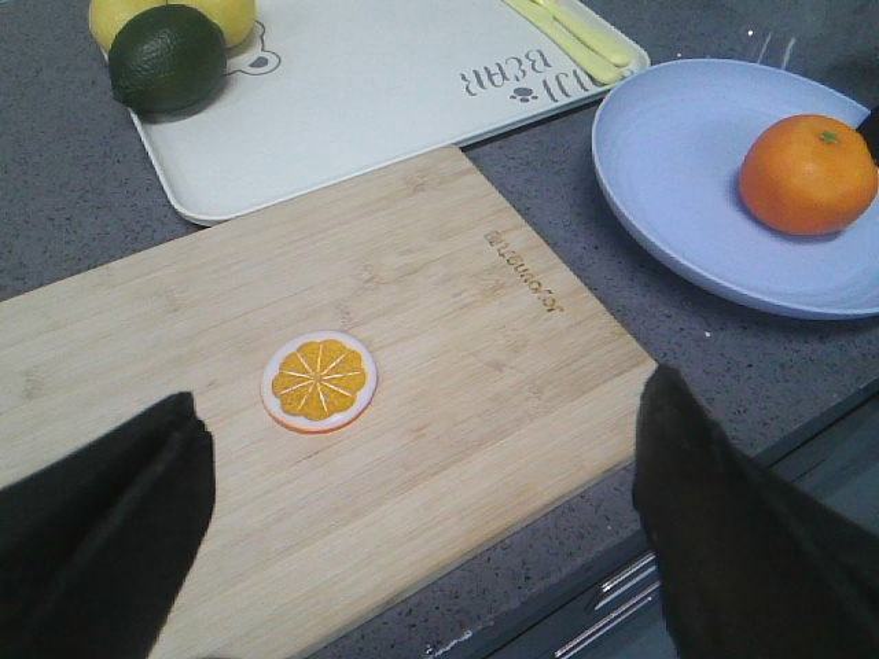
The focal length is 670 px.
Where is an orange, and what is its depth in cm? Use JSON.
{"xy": [806, 177], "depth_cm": 39.9}
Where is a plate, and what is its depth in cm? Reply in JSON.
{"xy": [679, 124], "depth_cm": 48.8}
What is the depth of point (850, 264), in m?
0.404
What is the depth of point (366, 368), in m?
0.342
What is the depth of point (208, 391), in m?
0.334
